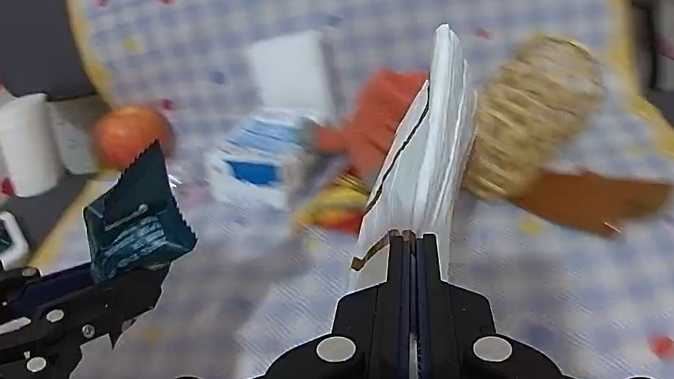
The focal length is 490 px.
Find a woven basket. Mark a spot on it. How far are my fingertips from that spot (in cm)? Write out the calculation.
Where the fingertips would meet: pixel (413, 265), depth ≈ 12.9 cm
Woven basket: pixel (542, 97), depth ≈ 32.8 cm
Forward = object depth - fingertip depth = 32.8 - 12.9 = 19.9 cm
Right of the fingertips ≈ 9.1 cm
Down from the fingertips ≈ -6.0 cm
Total distance = √(forward² + right² + down²) = √(19.9² + 9.1² + (-6.0)²) = 22.7 cm
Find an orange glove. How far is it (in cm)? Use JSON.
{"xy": [366, 136], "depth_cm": 38.9}
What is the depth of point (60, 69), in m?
0.448
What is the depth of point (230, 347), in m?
0.241
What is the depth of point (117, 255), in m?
0.152
